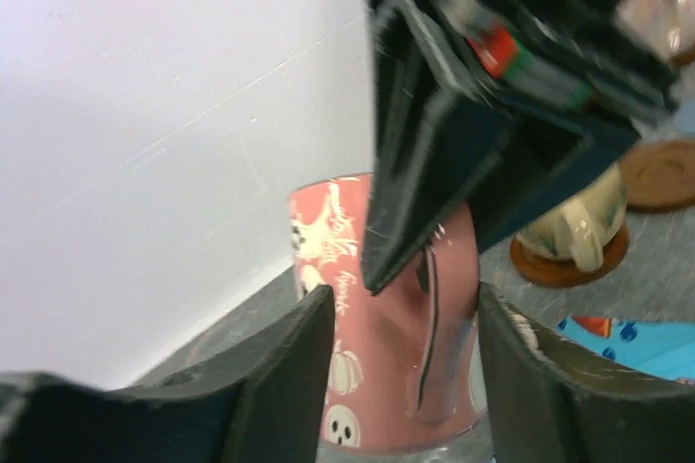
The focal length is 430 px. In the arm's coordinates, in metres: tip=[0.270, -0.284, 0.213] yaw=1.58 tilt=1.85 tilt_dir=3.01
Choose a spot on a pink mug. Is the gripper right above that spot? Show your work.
Pink mug: at (405, 397)
Spot straight below the gripper: (405, 294)
Offset right in the image ≈ -0.015 m
Offset up in the image ≈ -0.016 m
Image right, in the arm's axes = (cos(yaw), sin(yaw)) = (cos(1.58), sin(1.58)) = (-0.009, 1.000)
Image up, in the arm's axes = (-sin(yaw), cos(yaw)) = (-1.000, -0.009)
Move = offset right · image right + offset up · image up = -0.015 · (-0.009, 1.000) + (-0.016) · (-1.000, -0.009) = (0.016, -0.015) m
Target = tip + move = (0.270, -0.284) + (0.016, -0.015) = (0.286, -0.299) m
Length of the move = √(0.016² + (-0.015)²) = 0.022 m
Lined up (within 0.02 m)? 0.022 ≥ 0.02, so no
